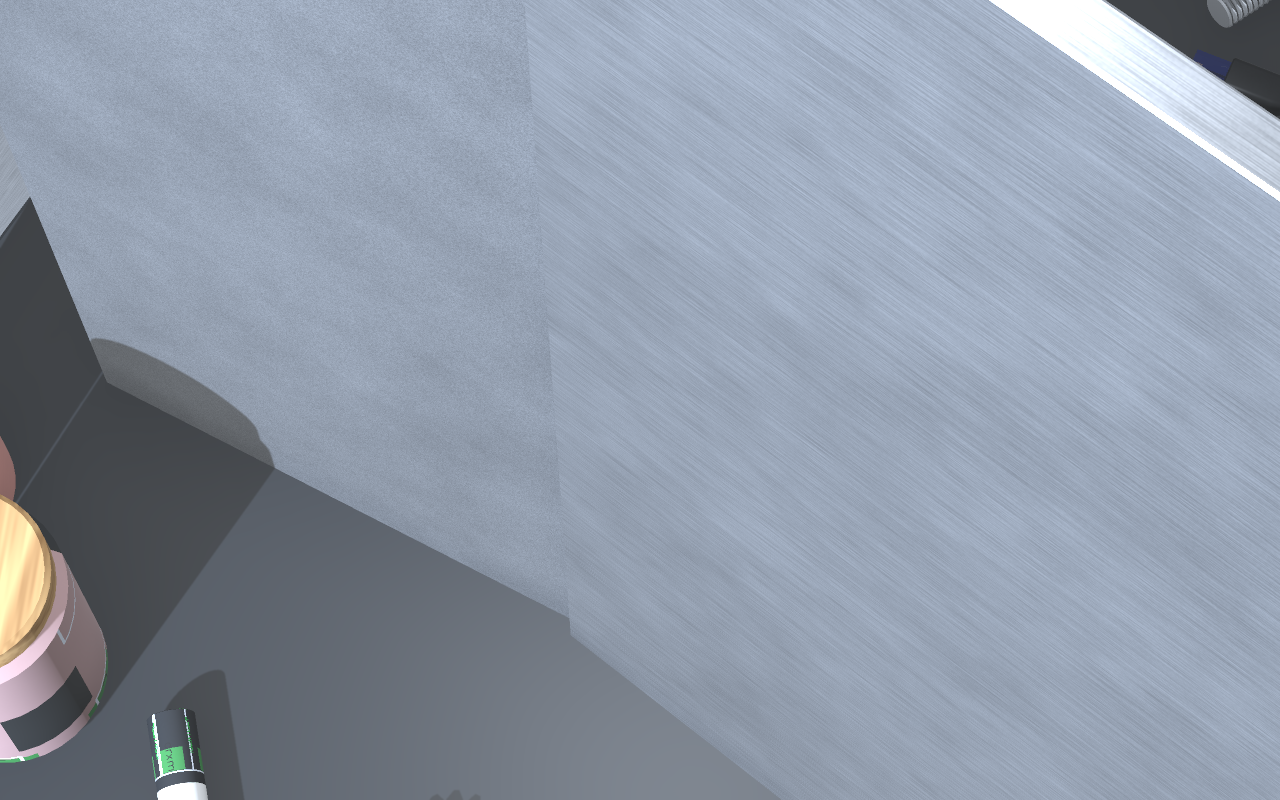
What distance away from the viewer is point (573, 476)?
1.055 m

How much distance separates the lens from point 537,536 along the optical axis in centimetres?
116.1

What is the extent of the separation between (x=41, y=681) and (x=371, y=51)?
0.375 m

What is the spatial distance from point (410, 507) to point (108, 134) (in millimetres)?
245

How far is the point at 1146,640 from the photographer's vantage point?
0.815 metres

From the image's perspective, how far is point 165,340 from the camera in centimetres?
118.0

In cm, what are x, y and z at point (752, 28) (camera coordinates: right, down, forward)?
(2.4, -8.0, 69.1)

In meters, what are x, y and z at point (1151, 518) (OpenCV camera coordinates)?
(0.120, 0.028, 0.751)

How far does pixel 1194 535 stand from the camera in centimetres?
74.2

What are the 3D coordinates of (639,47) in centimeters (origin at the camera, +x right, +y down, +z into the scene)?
(0.0, -8.2, 74.1)

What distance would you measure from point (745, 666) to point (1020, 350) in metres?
0.382

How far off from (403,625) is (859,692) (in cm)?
26.3

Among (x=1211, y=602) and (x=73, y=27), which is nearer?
(x=1211, y=602)

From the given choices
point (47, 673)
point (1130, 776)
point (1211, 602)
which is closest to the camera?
point (1211, 602)

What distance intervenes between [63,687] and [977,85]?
61.8 centimetres

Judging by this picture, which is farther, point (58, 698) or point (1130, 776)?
point (58, 698)

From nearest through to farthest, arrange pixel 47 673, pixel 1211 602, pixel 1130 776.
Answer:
pixel 1211 602
pixel 1130 776
pixel 47 673

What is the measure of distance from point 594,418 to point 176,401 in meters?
0.304

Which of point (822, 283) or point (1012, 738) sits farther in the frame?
point (1012, 738)

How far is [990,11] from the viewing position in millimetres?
612

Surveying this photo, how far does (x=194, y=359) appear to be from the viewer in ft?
3.880

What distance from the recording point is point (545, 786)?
1207 mm

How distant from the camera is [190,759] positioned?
1195 mm
